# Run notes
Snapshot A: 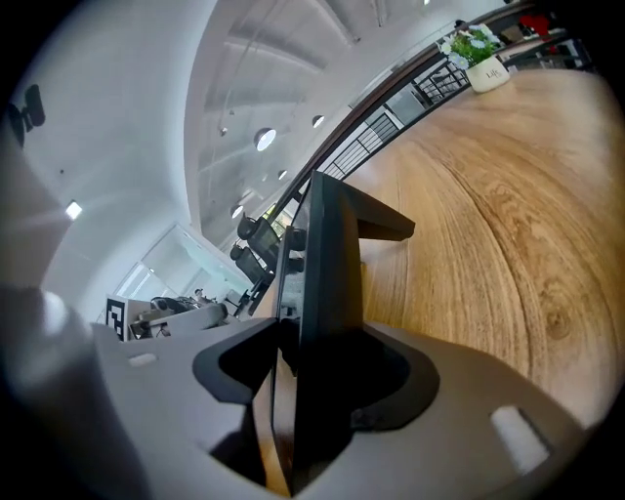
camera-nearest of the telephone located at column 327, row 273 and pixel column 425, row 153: The telephone located at column 327, row 273.
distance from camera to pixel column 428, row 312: 4 inches.
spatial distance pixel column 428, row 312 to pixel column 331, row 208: 4 inches.
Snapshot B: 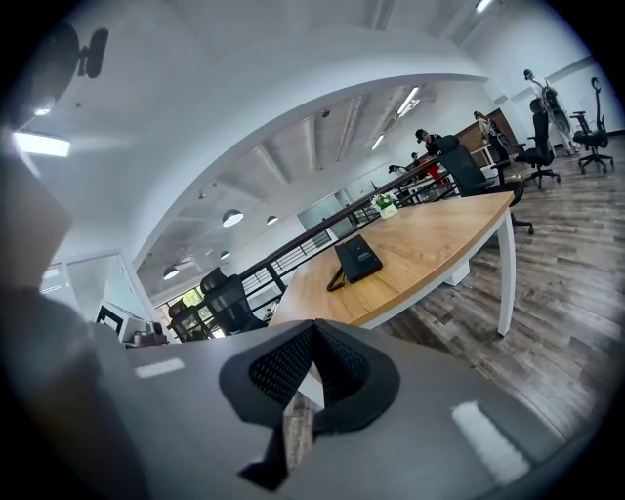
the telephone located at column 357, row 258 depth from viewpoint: 20 inches.
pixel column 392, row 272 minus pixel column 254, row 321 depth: -32 inches.
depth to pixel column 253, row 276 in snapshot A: 83 inches.
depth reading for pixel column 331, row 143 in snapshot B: 193 inches.
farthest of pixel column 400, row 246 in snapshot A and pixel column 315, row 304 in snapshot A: Pixel column 400, row 246 in snapshot A.
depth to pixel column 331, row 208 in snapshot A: 3 inches.
